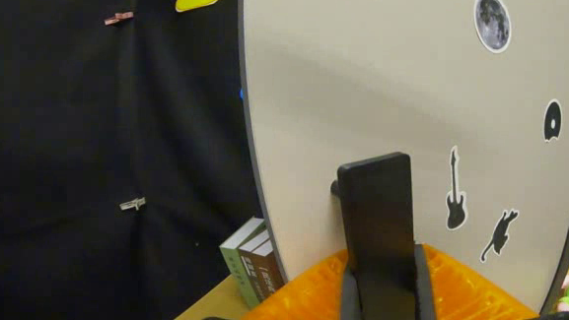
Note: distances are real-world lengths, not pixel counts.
dist the point at <131, 97> to the point at <169, 151> - 26 centimeters.
the point at <169, 151> camera depth - 106 centimeters.
the point at <131, 97> z distance from camera - 105 centimeters.
estimated 3D distance, the point at <169, 205> to the point at <194, 286> - 39 centimeters.
closer: the point at <197, 217> or the point at <227, 32> - The point at <227, 32>.
farther from camera (the point at <194, 286> vs the point at <226, 160>) - The point at <194, 286>.
lens-to-point at <169, 205> distance - 111 centimeters.
